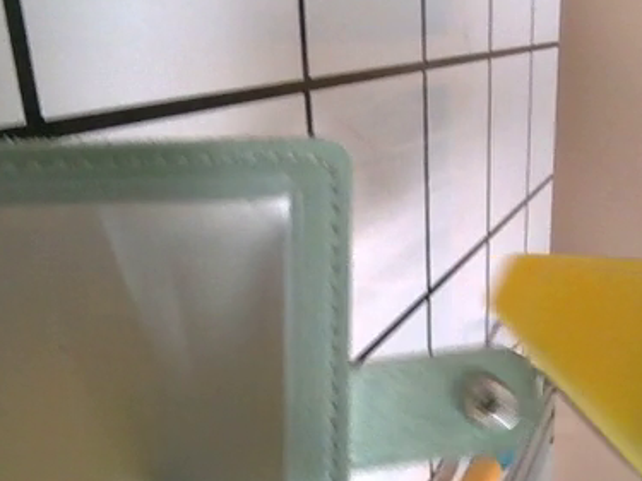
Question: Which is further off, the spot at pixel (x=553, y=33) or the spot at pixel (x=637, y=396)?
a. the spot at pixel (x=637, y=396)
b. the spot at pixel (x=553, y=33)
Answer: b.

Question: Which object has the greater depth, the spot at pixel (x=454, y=296) or the spot at pixel (x=84, y=124)?
a. the spot at pixel (x=84, y=124)
b. the spot at pixel (x=454, y=296)
Answer: b.

Question: Report the depth value at the spot at pixel (x=211, y=38).
a. 9 centimeters
b. 16 centimeters
Answer: b.

Question: Could you check if the spot at pixel (x=576, y=372) is closer to the camera than 30 centimeters?
a. Yes
b. No
Answer: a.

Question: In this image, is the spot at pixel (x=485, y=83) over 20 centimeters away from the camera?
a. Yes
b. No
Answer: a.

Question: Kindly provide the distance between the spot at pixel (x=211, y=38) and the spot at pixel (x=454, y=296).
a. 22 centimeters
b. 43 centimeters
c. 6 centimeters
d. 12 centimeters
Answer: a.

